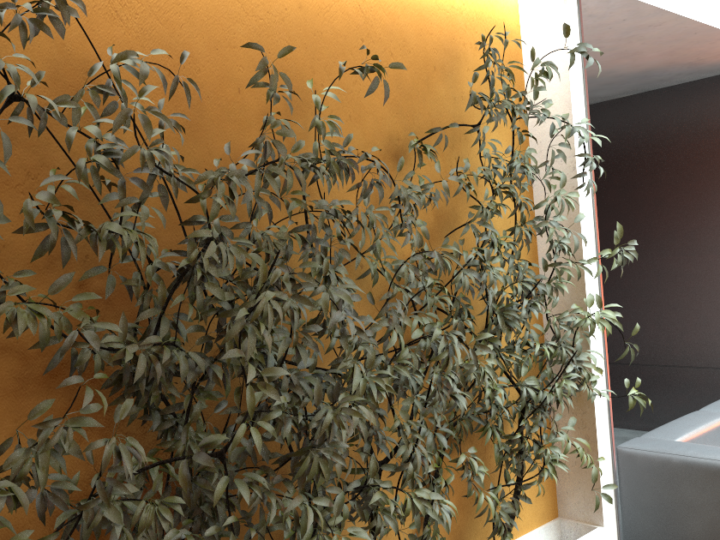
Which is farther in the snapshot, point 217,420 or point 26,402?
point 217,420

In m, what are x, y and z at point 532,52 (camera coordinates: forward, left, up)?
(3.29, -0.75, 0.94)

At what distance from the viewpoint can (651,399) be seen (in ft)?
22.1

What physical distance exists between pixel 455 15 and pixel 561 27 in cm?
54

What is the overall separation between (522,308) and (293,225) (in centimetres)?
102

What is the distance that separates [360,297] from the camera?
8.91ft

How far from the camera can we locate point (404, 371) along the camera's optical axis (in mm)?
2408

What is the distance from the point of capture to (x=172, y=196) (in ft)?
7.43

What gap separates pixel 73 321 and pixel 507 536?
2.07 meters

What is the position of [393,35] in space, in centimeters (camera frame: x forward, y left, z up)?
(312, -14, 96)

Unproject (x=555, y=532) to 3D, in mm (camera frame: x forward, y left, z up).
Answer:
(3689, -959, -1286)

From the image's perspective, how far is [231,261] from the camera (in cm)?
216

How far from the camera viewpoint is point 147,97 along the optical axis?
2373 mm

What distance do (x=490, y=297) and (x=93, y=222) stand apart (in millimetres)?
1529

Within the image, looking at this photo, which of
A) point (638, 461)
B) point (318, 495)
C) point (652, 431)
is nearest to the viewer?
point (318, 495)

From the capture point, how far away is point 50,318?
1836 mm

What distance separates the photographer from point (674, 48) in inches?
201

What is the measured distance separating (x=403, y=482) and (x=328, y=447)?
60 centimetres

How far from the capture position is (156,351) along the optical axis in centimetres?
200

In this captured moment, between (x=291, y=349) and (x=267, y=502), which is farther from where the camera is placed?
(x=291, y=349)

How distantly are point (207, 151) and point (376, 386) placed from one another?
3.11ft

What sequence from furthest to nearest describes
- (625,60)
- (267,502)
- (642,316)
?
(642,316)
(625,60)
(267,502)
